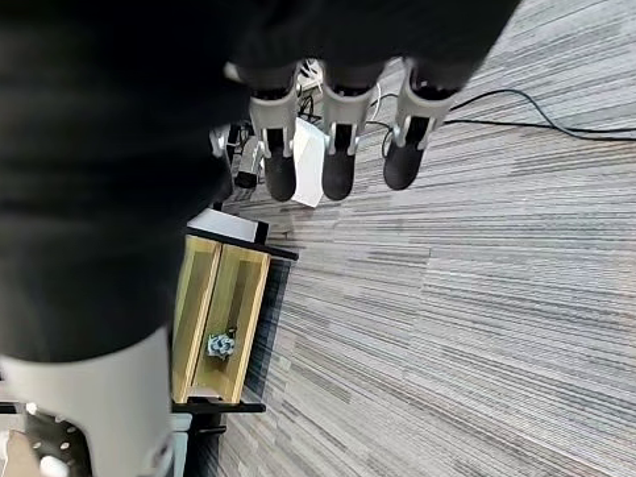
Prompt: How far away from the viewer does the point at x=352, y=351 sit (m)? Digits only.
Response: 1.027

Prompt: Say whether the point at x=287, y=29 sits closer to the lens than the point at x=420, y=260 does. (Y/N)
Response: Y.

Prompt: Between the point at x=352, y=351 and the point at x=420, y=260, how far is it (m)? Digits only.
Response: 0.284

